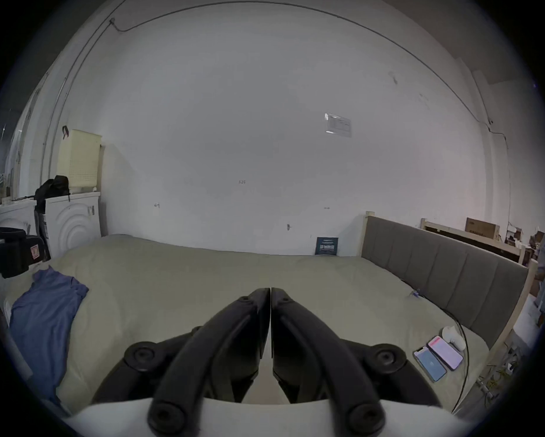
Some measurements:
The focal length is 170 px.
Looking at this photo, what's the depth of the spot at (311, 228)? Answer in a sentence.
It's roughly 1149 mm from the lens.
Estimate how far from the lens the spot at (334, 213) is. Tell me briefly.
Close to 1150 mm.
The spot at (311, 228) and the spot at (377, 189): distance? Tell me briefly.
Roughly 643 mm.
What's the range from the camera to the spot at (268, 220)? Tell me briefly.
Somewhere near 1113 mm.
So how far away from us is the spot at (377, 189) in this picture? Tell me briefly.
1157 mm, roughly.
What's the 3D distance the spot at (268, 220) to the spot at (323, 169)? Answer in a sentence.
It comes to 521 mm.
If you measured straight from the spot at (334, 213) to the spot at (215, 232) with a ruler, what would you get? Tell me briefly.
Around 845 mm.
Checking: how far is the spot at (323, 169) from my camera right now? Tell me briefly.
Roughly 1095 mm.
